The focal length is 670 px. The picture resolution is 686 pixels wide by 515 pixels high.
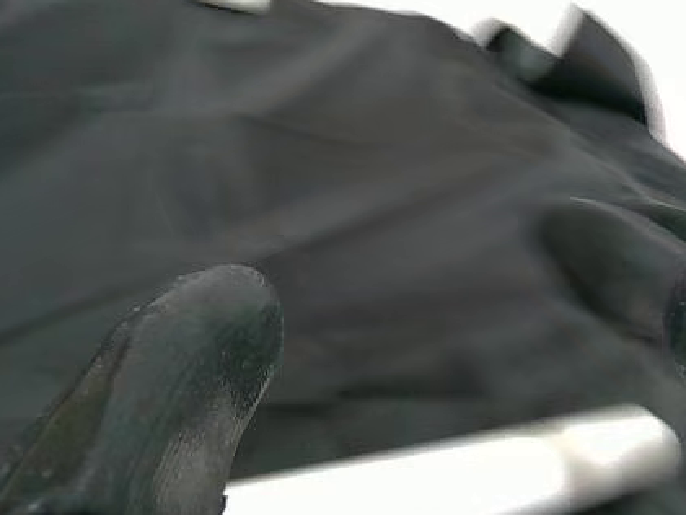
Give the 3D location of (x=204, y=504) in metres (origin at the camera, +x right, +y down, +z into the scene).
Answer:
(-0.015, 0.028, 0.076)

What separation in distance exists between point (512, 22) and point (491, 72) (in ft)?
0.39

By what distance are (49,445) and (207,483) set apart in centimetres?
2.1

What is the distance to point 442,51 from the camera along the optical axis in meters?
0.71

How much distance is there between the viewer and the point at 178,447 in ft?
0.22

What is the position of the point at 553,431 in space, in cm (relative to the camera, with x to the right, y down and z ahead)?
(8.2, 6.7, 24.8)

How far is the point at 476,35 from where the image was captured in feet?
2.53

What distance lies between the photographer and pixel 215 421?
0.255ft

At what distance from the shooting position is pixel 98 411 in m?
0.06

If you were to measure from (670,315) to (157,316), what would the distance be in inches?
2.95

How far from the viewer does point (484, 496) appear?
213mm

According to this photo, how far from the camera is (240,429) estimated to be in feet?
0.30

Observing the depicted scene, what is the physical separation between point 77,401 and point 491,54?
0.76 meters

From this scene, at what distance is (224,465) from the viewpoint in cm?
8.2

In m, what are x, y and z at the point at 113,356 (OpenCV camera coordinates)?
(-0.023, 0.010, 0.071)

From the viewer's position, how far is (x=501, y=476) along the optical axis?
221 millimetres
